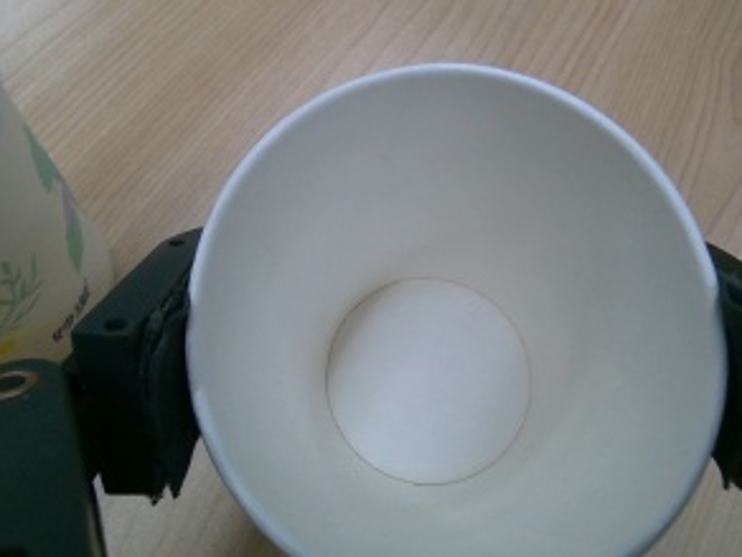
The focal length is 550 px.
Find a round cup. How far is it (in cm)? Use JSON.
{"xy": [458, 344], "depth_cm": 13.6}
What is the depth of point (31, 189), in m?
0.095
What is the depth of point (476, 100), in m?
0.090
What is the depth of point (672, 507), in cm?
6.7
